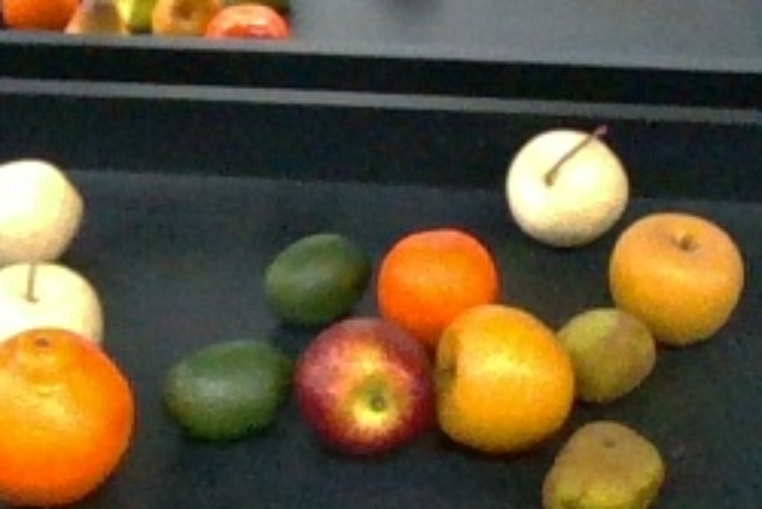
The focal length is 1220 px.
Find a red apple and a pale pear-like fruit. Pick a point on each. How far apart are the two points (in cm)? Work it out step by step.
Red apple: pixel (361, 385), depth ≈ 70.3 cm
Pale pear-like fruit: pixel (22, 211), depth ≈ 86.4 cm
Gap across the image ≈ 25.3 cm
Depth gap = 86.4 - 70.3 = 16.1 cm
Straight-line distance = √(gap across the image² + depth gap²) = √(25.3² + 16.1²) = 30.0 cm
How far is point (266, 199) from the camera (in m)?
0.98
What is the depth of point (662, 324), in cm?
79.6
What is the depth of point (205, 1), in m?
1.25
